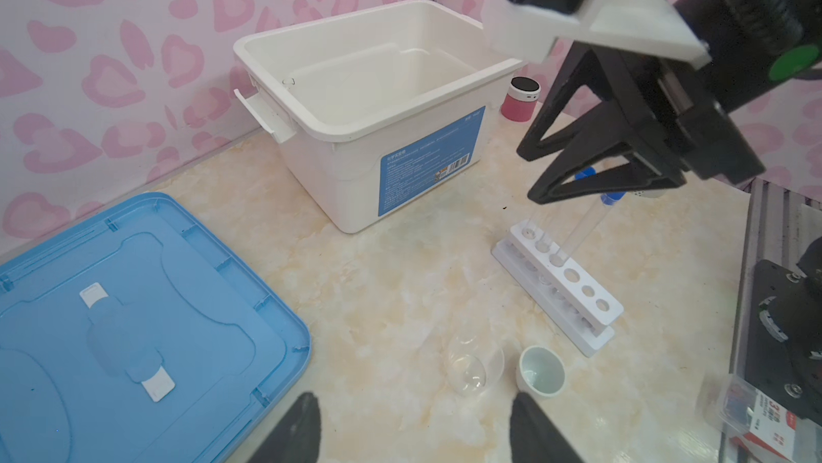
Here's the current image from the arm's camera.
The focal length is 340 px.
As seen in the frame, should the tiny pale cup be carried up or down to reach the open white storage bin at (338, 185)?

Up.

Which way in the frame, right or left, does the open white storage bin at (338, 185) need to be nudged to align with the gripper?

Right.

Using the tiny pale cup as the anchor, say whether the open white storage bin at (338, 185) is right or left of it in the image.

Left.

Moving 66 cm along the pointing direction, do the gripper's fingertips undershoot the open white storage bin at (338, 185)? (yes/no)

No.

